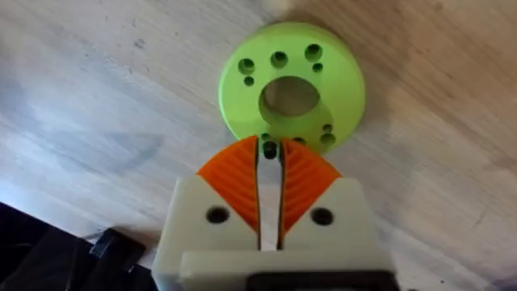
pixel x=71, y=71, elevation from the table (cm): 0
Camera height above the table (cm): 18
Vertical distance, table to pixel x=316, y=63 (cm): 2
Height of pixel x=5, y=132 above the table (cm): 0
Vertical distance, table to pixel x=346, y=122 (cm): 2
